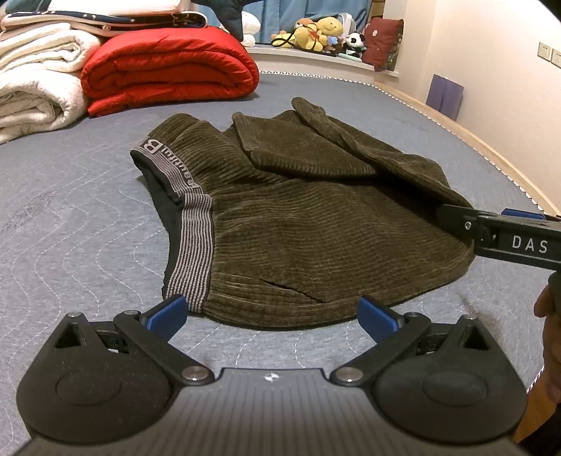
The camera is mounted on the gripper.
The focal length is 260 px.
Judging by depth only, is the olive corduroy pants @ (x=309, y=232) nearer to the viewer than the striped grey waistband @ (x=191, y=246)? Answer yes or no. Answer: No.
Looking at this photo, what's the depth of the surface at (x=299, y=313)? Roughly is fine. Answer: 24 cm.
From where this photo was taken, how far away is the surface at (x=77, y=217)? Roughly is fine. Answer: 32 cm.
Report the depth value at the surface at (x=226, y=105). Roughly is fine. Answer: 73 cm.
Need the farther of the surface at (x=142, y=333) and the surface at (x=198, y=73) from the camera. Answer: The surface at (x=198, y=73).
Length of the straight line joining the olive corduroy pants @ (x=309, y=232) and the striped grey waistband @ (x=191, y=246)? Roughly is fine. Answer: 14 cm.
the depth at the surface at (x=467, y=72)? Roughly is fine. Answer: 95 cm.
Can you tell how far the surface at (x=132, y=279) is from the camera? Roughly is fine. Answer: 26 cm.
